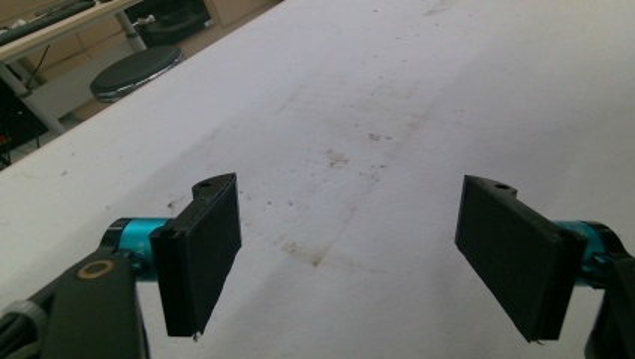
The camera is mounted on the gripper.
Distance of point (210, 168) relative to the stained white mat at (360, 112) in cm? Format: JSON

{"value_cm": 12.4}

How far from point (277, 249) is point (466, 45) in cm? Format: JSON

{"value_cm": 26.1}

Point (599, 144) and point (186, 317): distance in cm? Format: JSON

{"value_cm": 21.5}

